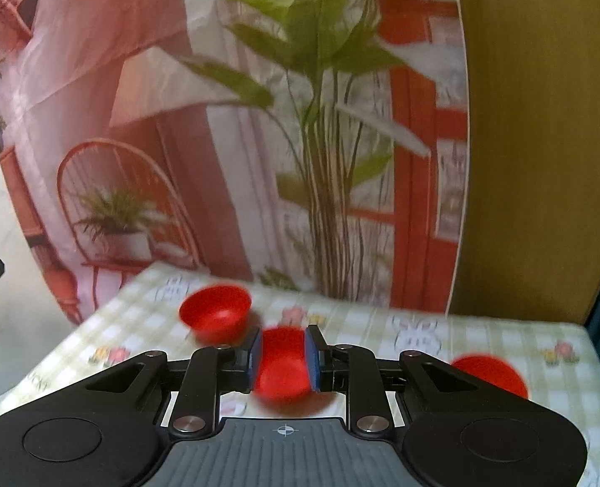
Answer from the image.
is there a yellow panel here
yes
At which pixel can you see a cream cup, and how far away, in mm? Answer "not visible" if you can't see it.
not visible
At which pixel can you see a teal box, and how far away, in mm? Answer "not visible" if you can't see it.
not visible
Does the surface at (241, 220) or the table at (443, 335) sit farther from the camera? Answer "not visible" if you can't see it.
Farther: the surface at (241, 220)
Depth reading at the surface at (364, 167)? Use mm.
Roughly 457 mm from the viewpoint.
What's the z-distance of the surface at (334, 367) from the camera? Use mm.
Roughly 92 mm.
